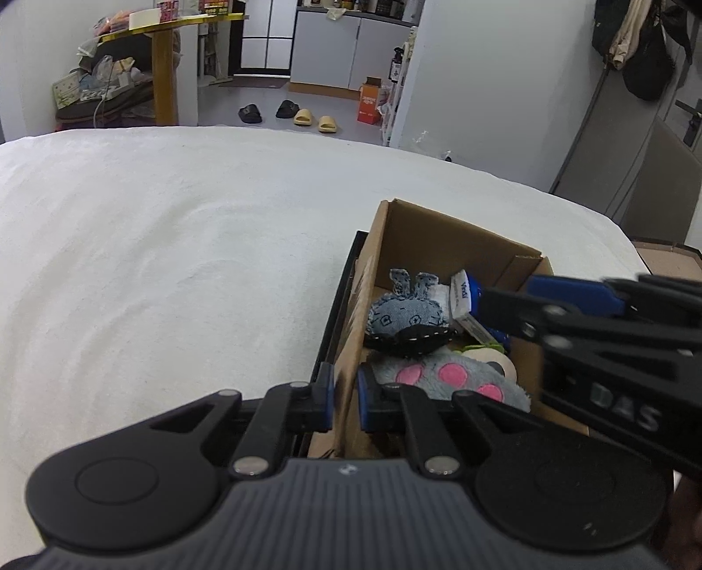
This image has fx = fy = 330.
Depth reading at pixel 457,91?
(A) 0.77 metres (B) 1.26 metres
(B) 1.26 metres
Tell me the distance from the viewpoint to pixel 463,168.
(A) 1.31 metres (B) 0.60 metres (C) 2.83 metres (D) 6.13 metres
(B) 0.60 metres
the depth at pixel 255,122?
(A) 1.72 metres (B) 3.47 metres (C) 0.85 metres
(A) 1.72 metres
What's the camera depth reading for pixel 483,364?
(A) 0.20 metres (B) 0.33 metres
(A) 0.20 metres
which one is more distant pixel 486,274 or pixel 453,157
(A) pixel 486,274 (B) pixel 453,157
(B) pixel 453,157
